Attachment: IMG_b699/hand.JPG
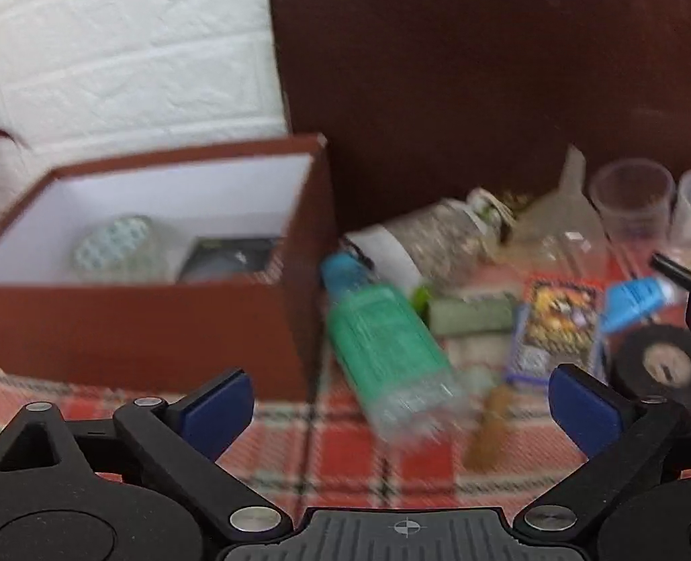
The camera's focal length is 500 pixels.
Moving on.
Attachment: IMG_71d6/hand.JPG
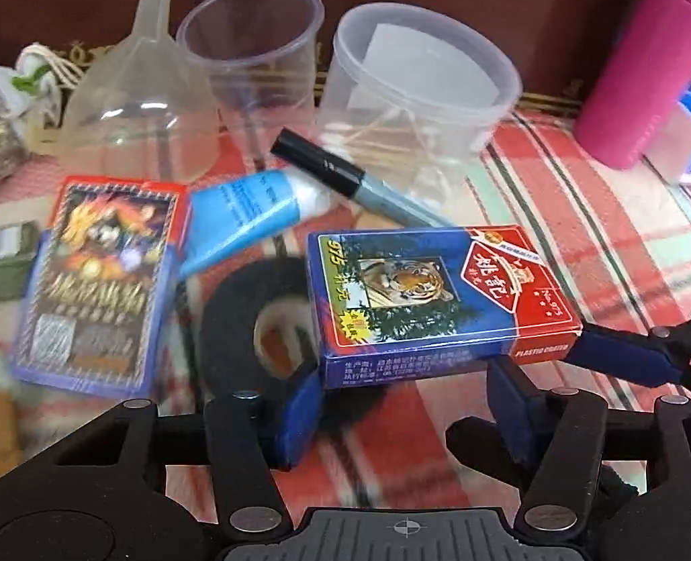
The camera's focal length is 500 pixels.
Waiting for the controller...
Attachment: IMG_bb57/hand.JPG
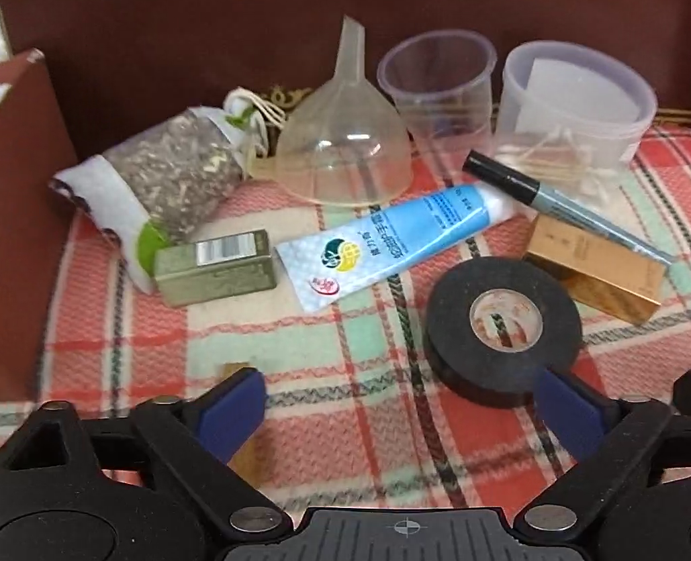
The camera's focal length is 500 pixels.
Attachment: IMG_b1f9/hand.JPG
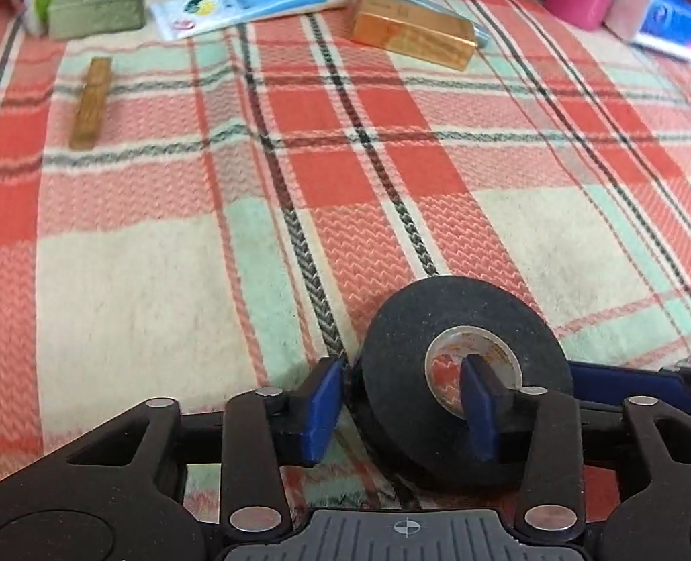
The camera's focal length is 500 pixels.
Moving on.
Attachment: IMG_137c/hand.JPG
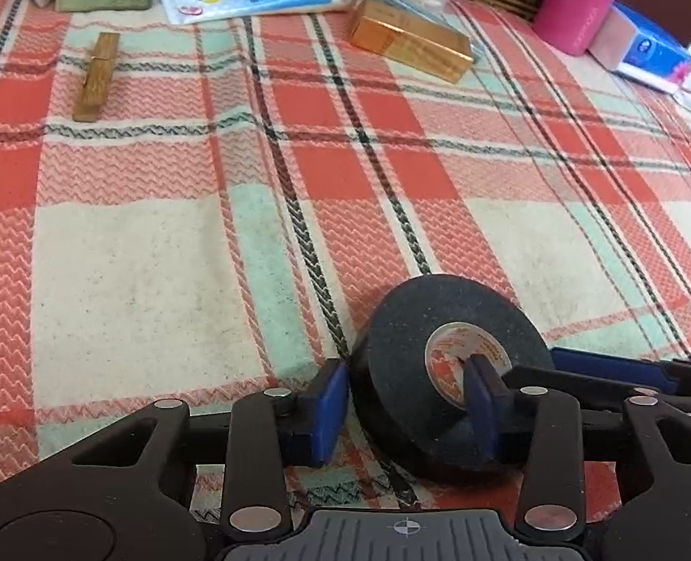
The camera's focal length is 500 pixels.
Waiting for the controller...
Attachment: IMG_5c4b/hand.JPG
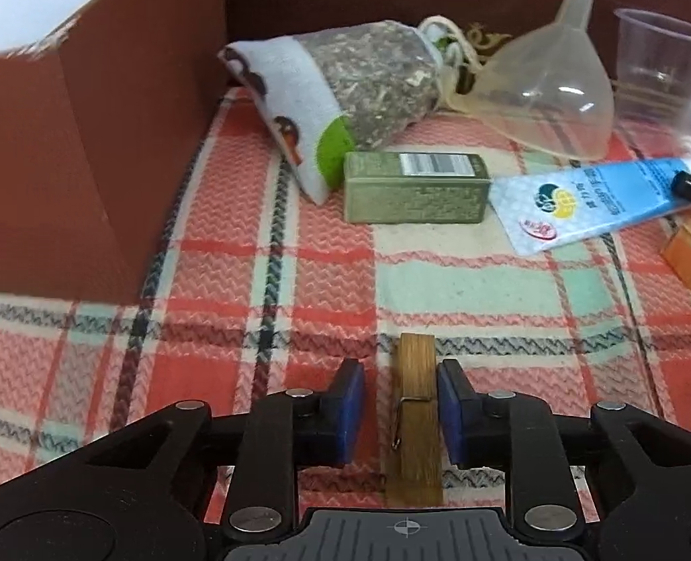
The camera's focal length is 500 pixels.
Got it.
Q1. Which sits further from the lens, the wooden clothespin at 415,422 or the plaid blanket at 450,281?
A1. plaid blanket

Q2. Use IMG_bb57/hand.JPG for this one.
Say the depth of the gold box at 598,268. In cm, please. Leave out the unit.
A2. 24.2

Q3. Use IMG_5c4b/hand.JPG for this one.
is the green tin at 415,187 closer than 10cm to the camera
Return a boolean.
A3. false

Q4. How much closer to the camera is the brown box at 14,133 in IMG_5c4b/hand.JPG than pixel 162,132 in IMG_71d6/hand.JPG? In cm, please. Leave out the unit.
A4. 10.7

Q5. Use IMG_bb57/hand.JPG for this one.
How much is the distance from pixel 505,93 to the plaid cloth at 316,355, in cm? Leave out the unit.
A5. 17.7

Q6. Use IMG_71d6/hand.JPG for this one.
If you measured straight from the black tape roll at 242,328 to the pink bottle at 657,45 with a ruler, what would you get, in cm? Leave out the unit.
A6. 32.0

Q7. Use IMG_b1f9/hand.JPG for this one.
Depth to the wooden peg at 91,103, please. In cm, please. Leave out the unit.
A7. 20.8

